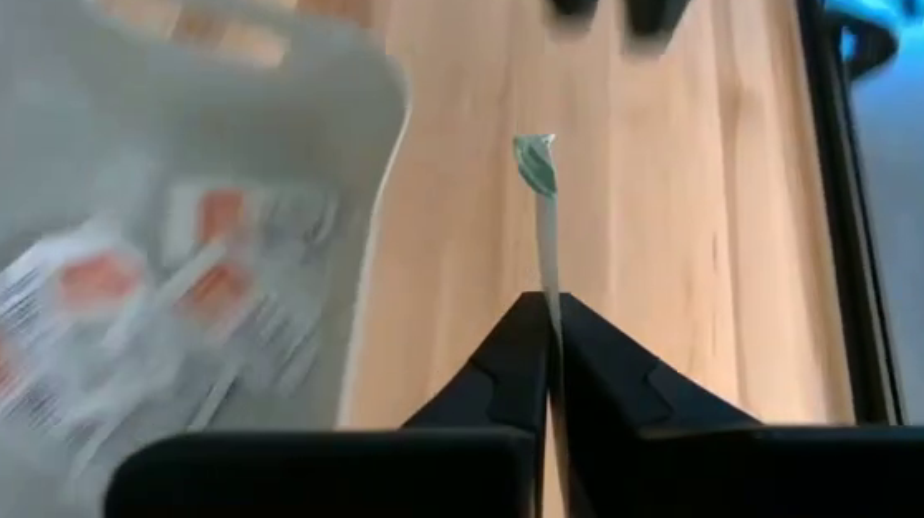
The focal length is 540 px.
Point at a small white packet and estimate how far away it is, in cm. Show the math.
Position in the image: (229, 300)
Edge pixels: (191, 260), (306, 365)
Apparent size = √((306 − 191)² + (365 − 260)²) = 156 px
True size ≈ 5.8 cm
Depth = focal length × true size / apparent size = 540 × 5.8 / 156 = 20.1 cm
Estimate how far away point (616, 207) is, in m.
0.299
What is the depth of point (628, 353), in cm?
7.6
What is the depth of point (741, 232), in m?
0.335
